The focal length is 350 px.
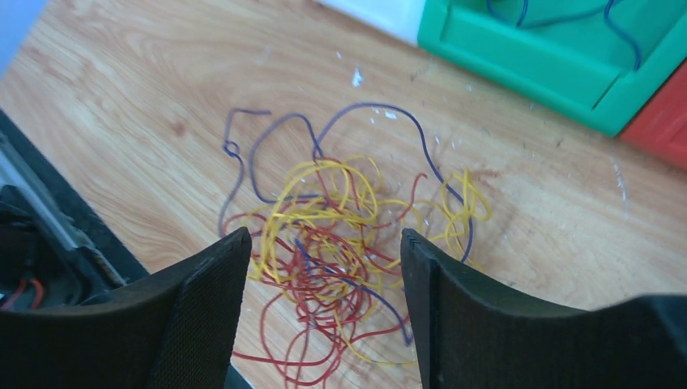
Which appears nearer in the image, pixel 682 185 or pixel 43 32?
pixel 682 185

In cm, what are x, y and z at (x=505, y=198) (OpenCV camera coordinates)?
(9.9, 0.3, 20.8)

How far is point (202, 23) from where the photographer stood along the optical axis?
0.342m

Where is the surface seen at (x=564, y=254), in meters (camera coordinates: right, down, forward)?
(0.123, 0.034, 0.190)

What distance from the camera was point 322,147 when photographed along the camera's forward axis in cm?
26.1

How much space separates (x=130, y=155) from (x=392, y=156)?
0.859 feet

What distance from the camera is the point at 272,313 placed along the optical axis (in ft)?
0.810

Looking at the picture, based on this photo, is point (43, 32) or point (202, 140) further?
point (43, 32)

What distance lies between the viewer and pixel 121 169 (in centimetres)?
33.9

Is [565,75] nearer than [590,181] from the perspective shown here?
Yes

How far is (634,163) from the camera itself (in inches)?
7.38

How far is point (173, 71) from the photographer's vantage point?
342mm

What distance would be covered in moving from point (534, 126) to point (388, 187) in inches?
3.79

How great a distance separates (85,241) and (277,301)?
9.48 inches

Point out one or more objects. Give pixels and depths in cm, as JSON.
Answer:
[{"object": "green bin", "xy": [526, 61], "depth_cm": 18.1}]

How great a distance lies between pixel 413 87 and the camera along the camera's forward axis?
24.5 cm

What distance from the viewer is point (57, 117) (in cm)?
39.9

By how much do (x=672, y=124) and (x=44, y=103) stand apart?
1.878ft
